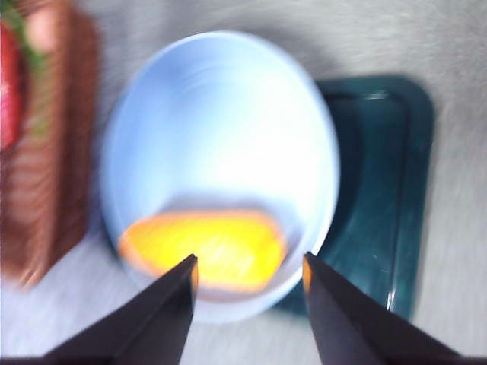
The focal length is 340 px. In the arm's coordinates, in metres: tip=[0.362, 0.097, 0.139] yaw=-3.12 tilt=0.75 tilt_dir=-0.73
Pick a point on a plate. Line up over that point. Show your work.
Plate: at (221, 122)
Going straight down, the gripper lands at: (350, 246)
Gap right in the picture ≈ -0.092 m
Gap up in the picture ≈ 0.090 m
Picture right, in the arm's axes = (cos(yaw), sin(yaw)) = (cos(-3.12), sin(-3.12)) = (-1.000, -0.022)
Picture up, in the arm's axes = (-sin(yaw), cos(yaw)) = (0.022, -1.000)
Move = gap right × picture right + gap up × picture up = -0.092 × (-1.000, -0.022) + 0.090 × (0.022, -1.000) = (0.094, -0.088) m
Goal = tip + move = (0.362, 0.097) + (0.094, -0.088) = (0.456, 0.009) m
Distance to move = √(0.094² + (-0.088)²) = 0.129 m
Lined up before the move (within 0.02 m)? 0.129 ≥ 0.02, so no
